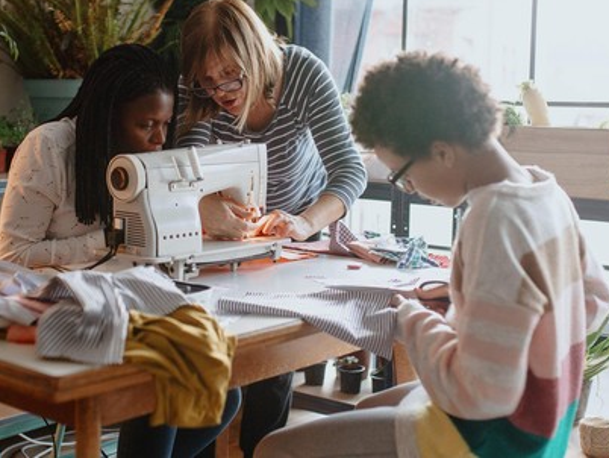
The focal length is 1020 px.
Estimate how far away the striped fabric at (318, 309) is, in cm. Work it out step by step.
Edge pixels: (218, 297), (394, 344)
Real span ≈ 31.7 cm
Apparent span = √((394 − 218)² + (344 − 297)²) = 182 px
Depth = focal length × real span ÷ apparent span = 1020 × 31.7 ÷ 182 = 177.7 cm
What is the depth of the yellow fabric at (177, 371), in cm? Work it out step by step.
Edge pixels: (187, 303), (186, 429)
Real span ≈ 18.2 cm
Apparent span = √((187 − 186)² + (429 − 303)²) = 126 px
Depth = focal length × real span ÷ apparent span = 1020 × 18.2 ÷ 126 = 147.3 cm
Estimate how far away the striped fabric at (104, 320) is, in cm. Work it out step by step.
Edge pixels: (45, 311), (192, 301)
Real span ≈ 21.8 cm
Apparent span = √((192 − 45)² + (311 − 301)²) = 147 px
Depth = focal length × real span ÷ apparent span = 1020 × 21.8 ÷ 147 = 151.3 cm
